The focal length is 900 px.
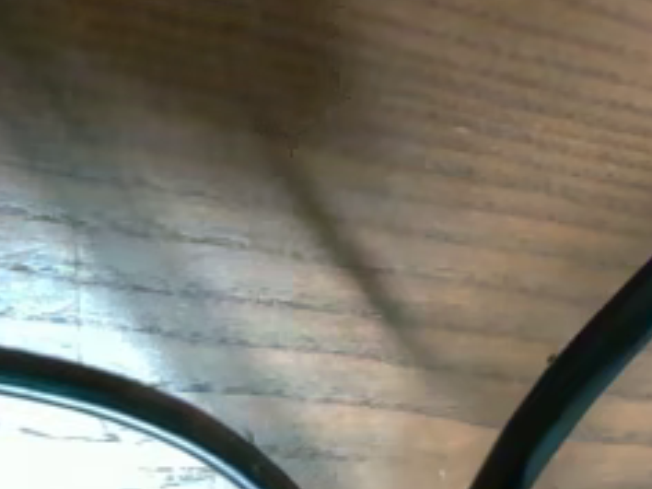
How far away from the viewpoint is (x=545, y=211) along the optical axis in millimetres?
157

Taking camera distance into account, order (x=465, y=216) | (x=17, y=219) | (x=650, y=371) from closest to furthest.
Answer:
(x=17, y=219) < (x=465, y=216) < (x=650, y=371)

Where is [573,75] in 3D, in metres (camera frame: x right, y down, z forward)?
(0.042, -0.028, 0.150)

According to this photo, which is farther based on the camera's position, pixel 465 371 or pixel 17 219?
pixel 465 371

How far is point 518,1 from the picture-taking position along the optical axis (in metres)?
0.14

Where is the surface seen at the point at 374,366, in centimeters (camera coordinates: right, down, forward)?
(0.9, 2.1, 15.6)

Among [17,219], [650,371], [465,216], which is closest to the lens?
[17,219]

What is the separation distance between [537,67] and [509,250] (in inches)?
1.24

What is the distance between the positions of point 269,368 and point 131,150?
0.04 meters

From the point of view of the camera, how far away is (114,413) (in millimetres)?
145

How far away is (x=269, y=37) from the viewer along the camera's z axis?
0.13m

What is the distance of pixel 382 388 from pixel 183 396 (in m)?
0.04

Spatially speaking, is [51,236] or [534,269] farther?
[534,269]

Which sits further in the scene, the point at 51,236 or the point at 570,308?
the point at 570,308

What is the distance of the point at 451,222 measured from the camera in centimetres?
15.2

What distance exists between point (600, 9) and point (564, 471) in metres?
0.09

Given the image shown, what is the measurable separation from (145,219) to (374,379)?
1.92 inches

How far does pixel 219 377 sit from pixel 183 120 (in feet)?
0.14

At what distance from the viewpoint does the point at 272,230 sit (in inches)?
5.64

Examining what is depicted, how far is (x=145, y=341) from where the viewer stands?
143 millimetres

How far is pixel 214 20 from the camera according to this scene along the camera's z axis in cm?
13.1

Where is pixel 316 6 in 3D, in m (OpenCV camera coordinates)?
(-0.001, -0.034, 0.134)

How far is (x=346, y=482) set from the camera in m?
0.16
